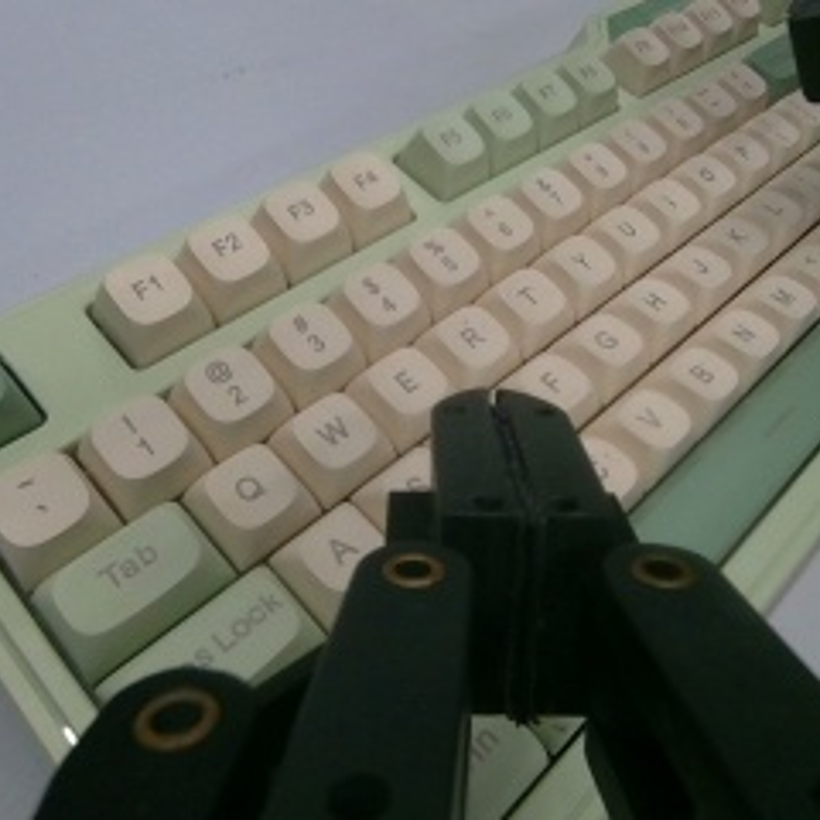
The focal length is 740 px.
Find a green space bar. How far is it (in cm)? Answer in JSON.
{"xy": [702, 507], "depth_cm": 14.2}
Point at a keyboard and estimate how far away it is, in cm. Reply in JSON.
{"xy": [650, 244], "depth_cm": 18.3}
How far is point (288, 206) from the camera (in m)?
0.16
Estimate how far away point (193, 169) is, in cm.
22.6
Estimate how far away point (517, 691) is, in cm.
7.6
